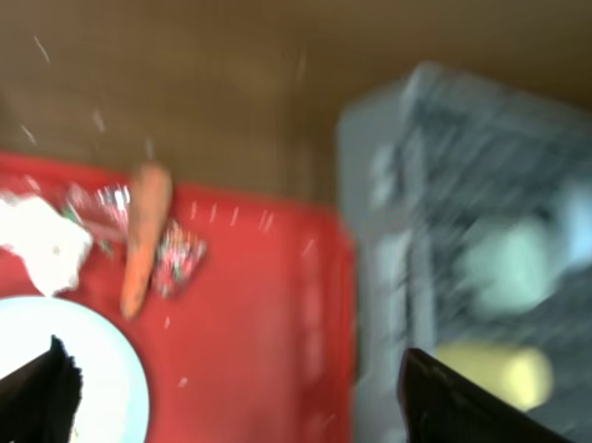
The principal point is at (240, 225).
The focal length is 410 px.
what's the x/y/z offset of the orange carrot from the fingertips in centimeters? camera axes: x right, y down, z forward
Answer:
(-7.3, -6.9, 24.4)
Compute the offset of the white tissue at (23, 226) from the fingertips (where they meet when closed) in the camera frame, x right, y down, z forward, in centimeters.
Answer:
(-16.3, -3.3, 21.0)
